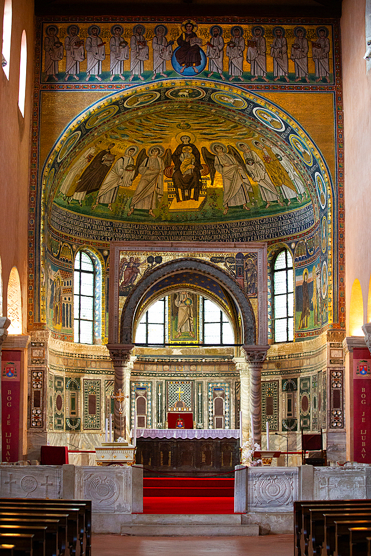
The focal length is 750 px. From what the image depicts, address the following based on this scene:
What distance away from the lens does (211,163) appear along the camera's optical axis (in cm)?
2762

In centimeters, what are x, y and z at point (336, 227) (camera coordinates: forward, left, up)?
(2270, -459, 153)

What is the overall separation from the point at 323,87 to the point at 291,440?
1194 cm

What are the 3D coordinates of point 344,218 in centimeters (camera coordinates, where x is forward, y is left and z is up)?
(2262, -481, 182)

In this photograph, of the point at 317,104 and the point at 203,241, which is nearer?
the point at 317,104

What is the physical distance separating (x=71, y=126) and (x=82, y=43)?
2743 millimetres

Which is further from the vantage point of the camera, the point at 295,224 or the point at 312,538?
the point at 295,224

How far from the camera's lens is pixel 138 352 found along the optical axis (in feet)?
95.3

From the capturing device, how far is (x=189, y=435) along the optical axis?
23875 millimetres

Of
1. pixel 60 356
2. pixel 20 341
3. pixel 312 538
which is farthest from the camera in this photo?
pixel 60 356

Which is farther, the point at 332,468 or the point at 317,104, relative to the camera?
the point at 317,104

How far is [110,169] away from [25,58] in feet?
19.0

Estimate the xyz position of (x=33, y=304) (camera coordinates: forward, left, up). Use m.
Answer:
(22.36, 4.56, -0.79)

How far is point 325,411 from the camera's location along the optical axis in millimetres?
23109

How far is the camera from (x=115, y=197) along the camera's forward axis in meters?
27.7

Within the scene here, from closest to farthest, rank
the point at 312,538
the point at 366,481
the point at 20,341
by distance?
the point at 312,538 < the point at 366,481 < the point at 20,341

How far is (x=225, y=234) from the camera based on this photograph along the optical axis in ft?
91.8

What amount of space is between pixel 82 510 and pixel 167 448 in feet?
43.3

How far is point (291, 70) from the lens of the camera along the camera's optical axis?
23484 mm

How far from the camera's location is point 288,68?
2348cm

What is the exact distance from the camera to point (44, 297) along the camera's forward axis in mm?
22922

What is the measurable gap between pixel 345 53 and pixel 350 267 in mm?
6632

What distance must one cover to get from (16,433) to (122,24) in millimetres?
12933
